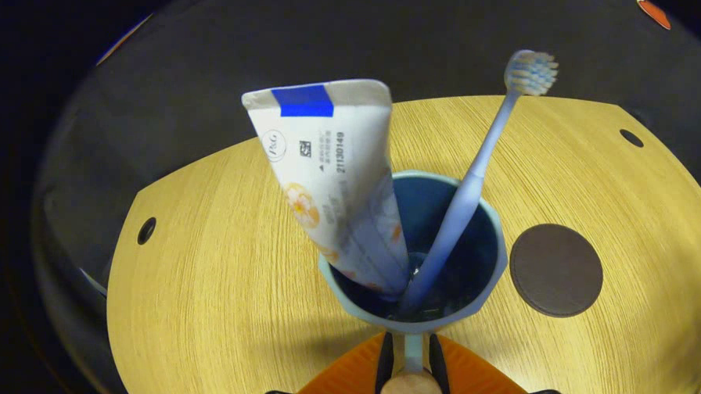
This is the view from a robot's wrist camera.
The light wooden desktop at [221, 295]: less than 100 mm from camera?
[A] No [B] Yes
Answer: A
The spot at [439, 388] is how far from the camera?
[A] 63 mm [B] 195 mm [C] 111 mm
Answer: A
i need the depth for the dark round coaster at [556, 270]
[A] 175 mm [B] 65 mm [C] 286 mm [D] 107 mm
Answer: A
How far off is the spot at [532, 385] from whoever took this picture?
[A] 112 mm [B] 180 mm [C] 69 mm [D] 289 mm
Answer: A
Figure out whether the spot at [282, 319] or the spot at [234, 184] is nearer the camera.
[A] the spot at [282, 319] [B] the spot at [234, 184]
Answer: A
Where along the depth axis is the spot at [566, 271], counting from the camera?
[A] 169 mm [B] 364 mm [C] 37 mm [D] 79 mm
Answer: A
